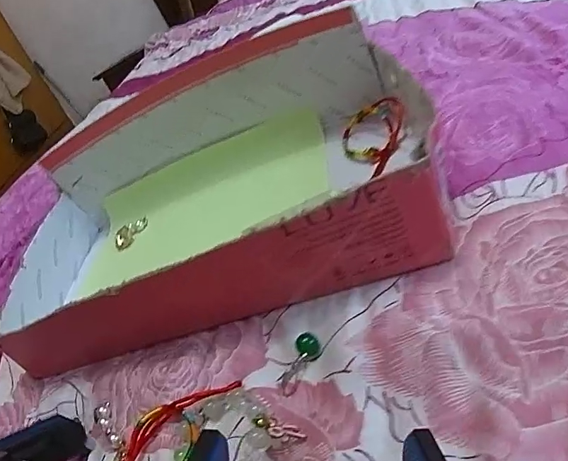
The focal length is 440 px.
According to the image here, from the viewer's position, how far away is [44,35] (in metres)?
2.046

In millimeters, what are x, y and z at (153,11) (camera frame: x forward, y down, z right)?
(1967, -1159, -667)

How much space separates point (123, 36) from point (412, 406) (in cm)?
241.2

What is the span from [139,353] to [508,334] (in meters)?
0.177

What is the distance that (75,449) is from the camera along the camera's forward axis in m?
0.173

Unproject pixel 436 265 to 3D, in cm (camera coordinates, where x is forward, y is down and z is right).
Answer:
(17.8, 1.3, 6.5)

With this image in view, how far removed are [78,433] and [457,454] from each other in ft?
0.566

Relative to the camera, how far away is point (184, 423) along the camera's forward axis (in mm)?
166

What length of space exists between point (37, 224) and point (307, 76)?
34.3 cm

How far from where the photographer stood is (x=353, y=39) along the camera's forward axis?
261mm

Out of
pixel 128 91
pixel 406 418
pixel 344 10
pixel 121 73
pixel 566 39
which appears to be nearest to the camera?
pixel 406 418

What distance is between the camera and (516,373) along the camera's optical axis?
0.122 meters

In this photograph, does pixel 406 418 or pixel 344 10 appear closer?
pixel 406 418

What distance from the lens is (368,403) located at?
5.49 inches

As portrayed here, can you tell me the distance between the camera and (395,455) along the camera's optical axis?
0.395ft

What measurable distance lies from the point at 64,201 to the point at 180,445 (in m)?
0.259

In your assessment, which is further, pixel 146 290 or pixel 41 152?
pixel 41 152

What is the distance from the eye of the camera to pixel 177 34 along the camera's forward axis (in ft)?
4.578

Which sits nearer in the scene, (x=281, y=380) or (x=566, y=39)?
(x=281, y=380)

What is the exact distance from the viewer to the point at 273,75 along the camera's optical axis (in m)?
0.284

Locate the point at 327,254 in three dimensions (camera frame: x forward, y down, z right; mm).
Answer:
(174, 9, 17)

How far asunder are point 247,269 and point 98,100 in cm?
254.0

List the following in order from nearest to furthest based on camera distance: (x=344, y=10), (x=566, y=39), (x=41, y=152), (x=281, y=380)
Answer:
(x=281, y=380) → (x=344, y=10) → (x=566, y=39) → (x=41, y=152)
